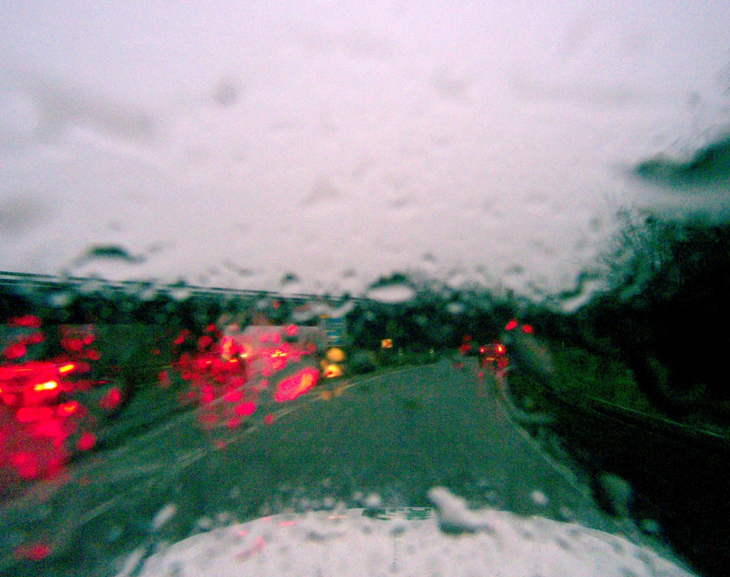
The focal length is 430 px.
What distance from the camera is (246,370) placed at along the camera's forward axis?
71.5 feet

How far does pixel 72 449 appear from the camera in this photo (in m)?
7.20

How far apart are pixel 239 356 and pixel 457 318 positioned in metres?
35.4

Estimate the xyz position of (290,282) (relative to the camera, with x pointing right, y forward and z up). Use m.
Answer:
(-6.99, 41.55, 0.39)

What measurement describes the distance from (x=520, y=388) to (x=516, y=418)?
4.25m

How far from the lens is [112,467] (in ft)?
18.5

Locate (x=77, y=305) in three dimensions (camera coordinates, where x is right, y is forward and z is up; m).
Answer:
(-22.18, 34.71, -1.42)

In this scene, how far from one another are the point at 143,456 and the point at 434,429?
15.5 ft

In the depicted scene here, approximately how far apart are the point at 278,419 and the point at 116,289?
3318 cm

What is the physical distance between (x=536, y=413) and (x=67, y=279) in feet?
119

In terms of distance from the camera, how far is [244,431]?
7516 millimetres

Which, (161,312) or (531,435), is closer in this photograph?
(531,435)

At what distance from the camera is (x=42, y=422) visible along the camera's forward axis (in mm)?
12079

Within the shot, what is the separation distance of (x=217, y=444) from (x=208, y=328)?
162 ft

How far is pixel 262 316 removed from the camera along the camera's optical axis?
45722 mm

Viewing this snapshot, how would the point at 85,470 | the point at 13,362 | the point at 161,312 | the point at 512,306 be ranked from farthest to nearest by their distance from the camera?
the point at 512,306 → the point at 161,312 → the point at 13,362 → the point at 85,470

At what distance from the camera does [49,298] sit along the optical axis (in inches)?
1267

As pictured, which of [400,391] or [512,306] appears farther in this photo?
[512,306]

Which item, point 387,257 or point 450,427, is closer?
point 450,427

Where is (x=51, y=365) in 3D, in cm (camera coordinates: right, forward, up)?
(-887, 1257, -220)

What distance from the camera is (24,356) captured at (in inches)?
482

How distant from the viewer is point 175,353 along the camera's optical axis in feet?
129

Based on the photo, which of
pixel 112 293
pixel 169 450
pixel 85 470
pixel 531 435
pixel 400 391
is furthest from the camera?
pixel 112 293
